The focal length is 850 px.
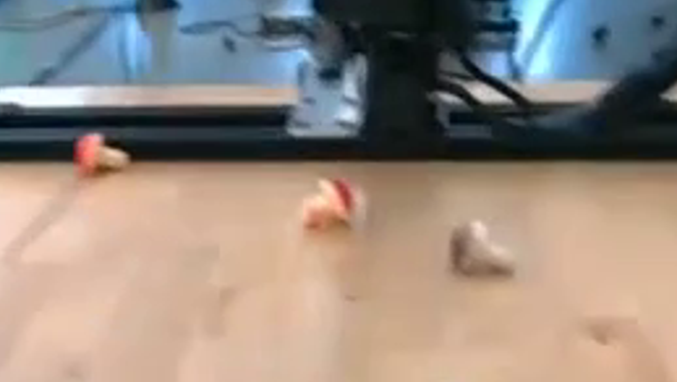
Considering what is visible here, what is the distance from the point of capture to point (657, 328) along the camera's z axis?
44.2 centimetres

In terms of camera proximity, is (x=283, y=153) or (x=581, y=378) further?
(x=283, y=153)

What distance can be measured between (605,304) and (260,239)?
20.9 centimetres

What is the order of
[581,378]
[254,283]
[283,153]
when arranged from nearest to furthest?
[581,378], [254,283], [283,153]

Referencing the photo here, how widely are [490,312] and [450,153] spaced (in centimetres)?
20.5

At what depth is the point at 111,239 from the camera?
0.541 m

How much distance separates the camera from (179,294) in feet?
1.570

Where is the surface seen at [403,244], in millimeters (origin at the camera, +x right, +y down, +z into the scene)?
(39, 34, 527)

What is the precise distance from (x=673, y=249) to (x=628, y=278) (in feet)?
0.159

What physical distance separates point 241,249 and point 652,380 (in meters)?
0.246

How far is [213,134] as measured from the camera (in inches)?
25.92

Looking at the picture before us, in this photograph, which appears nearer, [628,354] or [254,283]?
[628,354]

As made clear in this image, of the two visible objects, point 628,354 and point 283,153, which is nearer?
point 628,354

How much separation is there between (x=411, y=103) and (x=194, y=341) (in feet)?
0.909

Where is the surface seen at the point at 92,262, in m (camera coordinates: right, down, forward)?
(-0.152, 0.044, 0.513)

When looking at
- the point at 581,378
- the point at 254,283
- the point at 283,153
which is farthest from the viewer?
the point at 283,153

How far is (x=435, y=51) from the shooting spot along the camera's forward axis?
62.6cm

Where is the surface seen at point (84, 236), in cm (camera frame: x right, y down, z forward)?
(-16.7, 3.0, 54.6)

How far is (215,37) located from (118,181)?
3.557 m

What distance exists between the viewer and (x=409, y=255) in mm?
516

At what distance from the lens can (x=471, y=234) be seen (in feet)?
1.597

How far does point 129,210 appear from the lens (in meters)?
0.578

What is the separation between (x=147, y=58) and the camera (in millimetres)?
3864
